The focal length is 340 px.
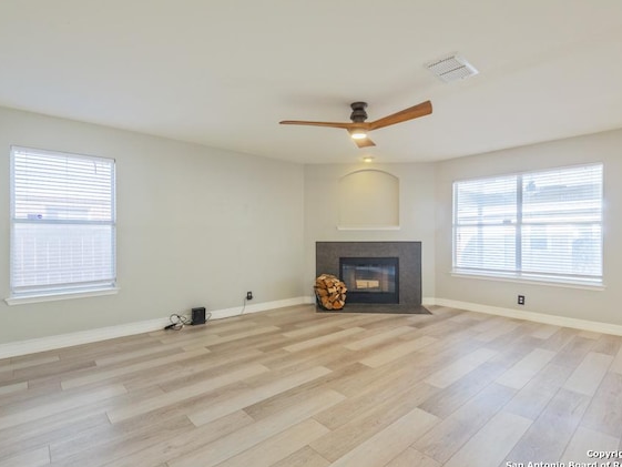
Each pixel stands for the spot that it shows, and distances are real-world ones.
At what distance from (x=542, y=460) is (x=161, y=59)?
337cm

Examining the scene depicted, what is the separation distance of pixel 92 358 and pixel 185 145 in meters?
2.68

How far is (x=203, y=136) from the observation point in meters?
4.18

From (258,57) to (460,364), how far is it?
9.98 feet

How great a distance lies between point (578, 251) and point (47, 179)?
6209mm

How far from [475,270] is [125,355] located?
15.8 ft

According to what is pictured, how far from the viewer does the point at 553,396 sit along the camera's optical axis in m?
2.46

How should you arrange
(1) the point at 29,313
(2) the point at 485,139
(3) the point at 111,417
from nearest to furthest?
(3) the point at 111,417, (1) the point at 29,313, (2) the point at 485,139

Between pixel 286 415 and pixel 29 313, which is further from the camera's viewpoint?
pixel 29 313

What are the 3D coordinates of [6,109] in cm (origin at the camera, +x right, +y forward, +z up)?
(-293, 321, 119)

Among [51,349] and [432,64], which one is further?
[51,349]

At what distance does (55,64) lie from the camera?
7.89ft

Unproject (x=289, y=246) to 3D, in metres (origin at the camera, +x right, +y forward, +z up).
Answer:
(-0.35, 5.58, -0.22)

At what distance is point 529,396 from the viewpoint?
247 centimetres

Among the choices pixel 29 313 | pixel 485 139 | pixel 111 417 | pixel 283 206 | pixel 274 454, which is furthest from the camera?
pixel 283 206

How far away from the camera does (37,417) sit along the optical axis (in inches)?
85.2

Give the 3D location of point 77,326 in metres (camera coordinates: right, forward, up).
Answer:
(-2.51, 3.58, -1.00)

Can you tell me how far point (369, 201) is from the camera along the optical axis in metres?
5.83

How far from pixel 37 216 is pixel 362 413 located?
3594 millimetres

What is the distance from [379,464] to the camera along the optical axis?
1.73 meters

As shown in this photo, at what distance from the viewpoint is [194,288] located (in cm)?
447

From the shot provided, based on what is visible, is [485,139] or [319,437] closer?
[319,437]

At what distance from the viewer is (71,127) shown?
3.56 metres
